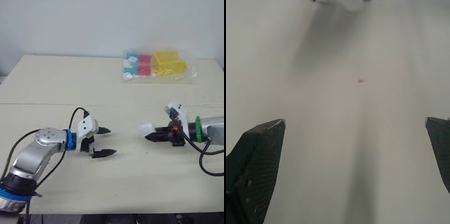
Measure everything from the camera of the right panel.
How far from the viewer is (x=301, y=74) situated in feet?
0.626

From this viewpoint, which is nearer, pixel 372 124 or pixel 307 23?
pixel 372 124

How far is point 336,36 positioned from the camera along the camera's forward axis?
233 millimetres

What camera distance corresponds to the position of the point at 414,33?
10.58 inches

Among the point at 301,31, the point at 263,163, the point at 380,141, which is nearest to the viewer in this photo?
the point at 263,163

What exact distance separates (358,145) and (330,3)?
203 millimetres

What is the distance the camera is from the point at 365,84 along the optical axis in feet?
0.654

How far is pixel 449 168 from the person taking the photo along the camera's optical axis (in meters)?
0.079

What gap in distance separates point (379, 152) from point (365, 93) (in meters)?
0.058

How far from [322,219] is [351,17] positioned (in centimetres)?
23.2

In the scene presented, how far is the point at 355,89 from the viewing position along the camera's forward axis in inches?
7.63

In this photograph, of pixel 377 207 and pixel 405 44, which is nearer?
pixel 377 207

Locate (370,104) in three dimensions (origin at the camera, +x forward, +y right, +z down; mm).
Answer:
(187, 30, -7)

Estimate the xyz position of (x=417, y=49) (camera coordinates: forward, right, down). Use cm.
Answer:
(25.1, 10.0, -7.9)

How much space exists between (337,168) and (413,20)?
0.246m

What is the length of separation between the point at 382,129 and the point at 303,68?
0.094 meters

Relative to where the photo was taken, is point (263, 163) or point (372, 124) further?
point (372, 124)

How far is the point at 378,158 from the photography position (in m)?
0.160

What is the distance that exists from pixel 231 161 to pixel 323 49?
0.176m

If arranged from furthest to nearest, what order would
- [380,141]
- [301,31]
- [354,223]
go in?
[301,31] > [380,141] > [354,223]

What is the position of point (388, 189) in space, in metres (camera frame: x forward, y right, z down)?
(0.147, 0.037, 0.056)

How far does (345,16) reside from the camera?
0.848 ft

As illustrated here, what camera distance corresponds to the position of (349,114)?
17.6 cm
